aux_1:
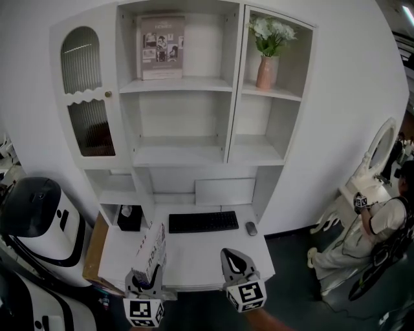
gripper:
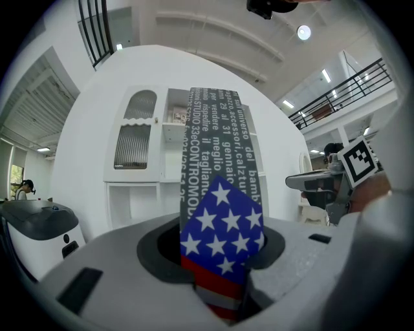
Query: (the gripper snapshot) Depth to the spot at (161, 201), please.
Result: About 43.6 centimeters.
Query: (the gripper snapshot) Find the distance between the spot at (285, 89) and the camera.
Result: About 307.0 centimeters.
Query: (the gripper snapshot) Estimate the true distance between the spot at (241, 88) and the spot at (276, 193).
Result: About 154.6 centimeters.
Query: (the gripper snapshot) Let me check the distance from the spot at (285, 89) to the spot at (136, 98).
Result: About 564.8 centimeters.
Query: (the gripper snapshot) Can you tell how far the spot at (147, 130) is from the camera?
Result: About 45.3 centimeters.
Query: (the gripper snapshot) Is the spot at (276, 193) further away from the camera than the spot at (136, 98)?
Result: Yep.
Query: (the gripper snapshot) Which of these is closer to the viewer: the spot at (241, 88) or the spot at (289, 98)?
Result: The spot at (241, 88).
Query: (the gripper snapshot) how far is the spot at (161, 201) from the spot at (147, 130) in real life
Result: About 37.6 centimeters.
